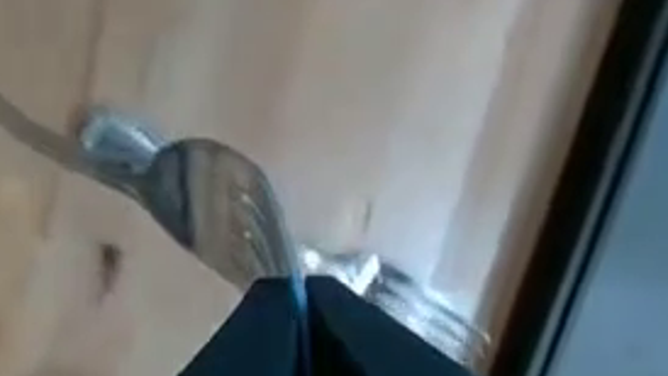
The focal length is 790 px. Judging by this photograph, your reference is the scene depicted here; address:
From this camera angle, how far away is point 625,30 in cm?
36.4

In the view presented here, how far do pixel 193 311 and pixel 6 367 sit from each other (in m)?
0.071

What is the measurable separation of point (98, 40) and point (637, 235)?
1.574 m

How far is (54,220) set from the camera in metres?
0.255

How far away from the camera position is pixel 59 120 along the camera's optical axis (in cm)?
24.5

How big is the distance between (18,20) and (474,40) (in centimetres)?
17.9

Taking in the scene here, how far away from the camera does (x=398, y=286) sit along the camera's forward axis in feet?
1.143

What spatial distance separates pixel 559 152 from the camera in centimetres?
37.3

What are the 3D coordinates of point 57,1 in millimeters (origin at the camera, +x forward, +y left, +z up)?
(233, 85, 57)

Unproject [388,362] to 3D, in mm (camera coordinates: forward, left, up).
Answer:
(79, -5, -17)

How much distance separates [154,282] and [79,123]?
67 millimetres

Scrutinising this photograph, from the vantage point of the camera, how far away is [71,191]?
25.5 cm

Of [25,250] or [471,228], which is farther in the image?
[471,228]

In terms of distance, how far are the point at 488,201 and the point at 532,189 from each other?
0.025m

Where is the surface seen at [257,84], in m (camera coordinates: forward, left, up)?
(0.279, 0.028, 0.037)

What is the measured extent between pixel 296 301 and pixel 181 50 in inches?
7.15

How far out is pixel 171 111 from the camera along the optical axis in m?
0.265

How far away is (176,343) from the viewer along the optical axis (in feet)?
0.975

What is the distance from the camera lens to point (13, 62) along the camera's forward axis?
232 millimetres
